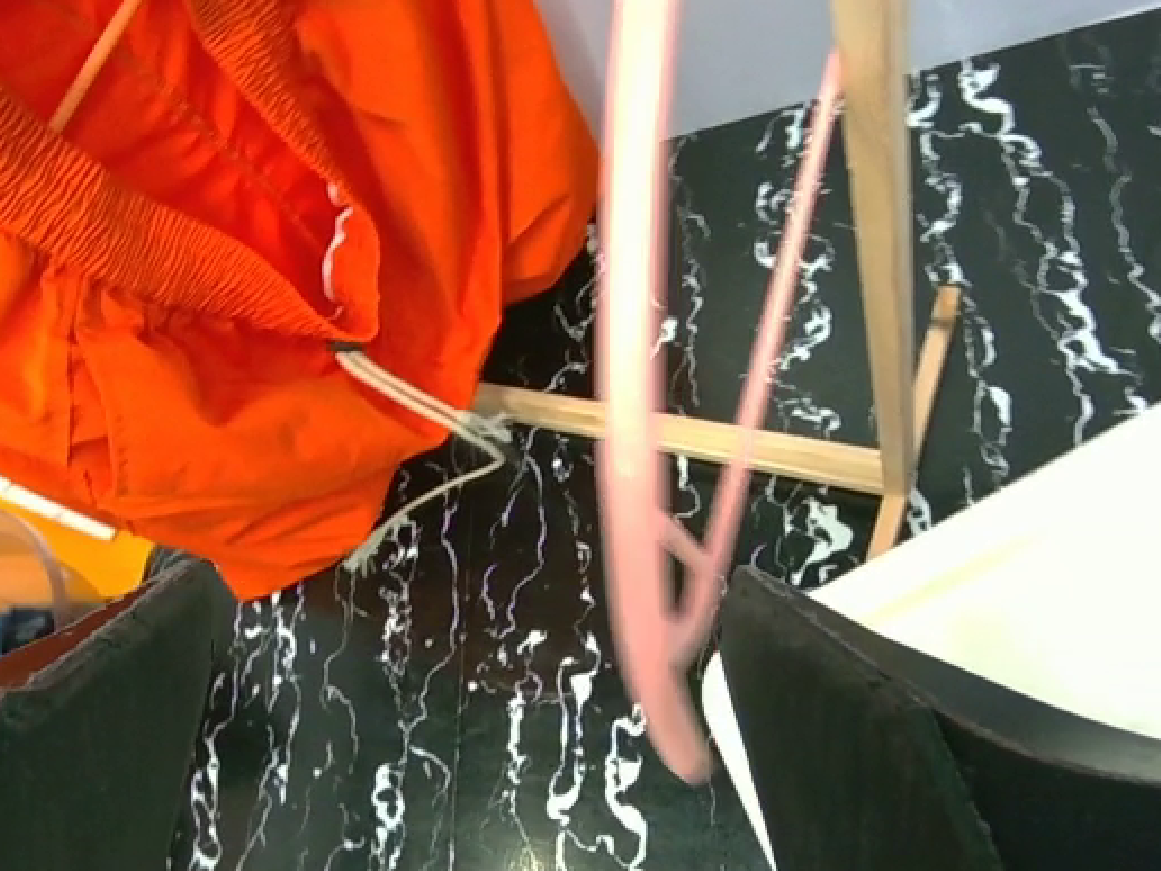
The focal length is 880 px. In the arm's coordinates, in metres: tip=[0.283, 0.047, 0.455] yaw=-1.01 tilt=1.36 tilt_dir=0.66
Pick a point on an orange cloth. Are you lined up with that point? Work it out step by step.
Orange cloth: pixel (329, 142)
Spot straight below the gripper: (790, 816)
Error right in the picture ≈ -0.152 m
Error up in the picture ≈ 0.327 m
Picture right, in the arm's axes = (cos(yaw), sin(yaw)) = (cos(-1.01), sin(-1.01)) = (0.532, -0.847)
Picture up, in the arm's axes = (-sin(yaw), cos(yaw)) = (0.847, 0.532)
Move = error right × picture right + error up × picture up = -0.152 × (0.532, -0.847) + 0.327 × (0.847, 0.532) = (0.196, 0.303) m
Target = tip + move = (0.283, 0.047) + (0.196, 0.303) = (0.479, 0.350) m
Length of the move = √(0.196² + 0.303²) = 0.361 m
Lined up (within 0.02 m)? 0.361 ≥ 0.02, so no
